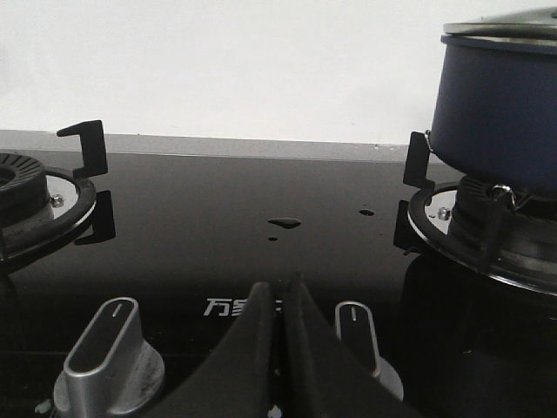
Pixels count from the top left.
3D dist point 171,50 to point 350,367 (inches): 21
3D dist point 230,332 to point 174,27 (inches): 20
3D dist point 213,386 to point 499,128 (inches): 10
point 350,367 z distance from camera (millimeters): 75
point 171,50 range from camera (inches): 21
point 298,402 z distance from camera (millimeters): 73
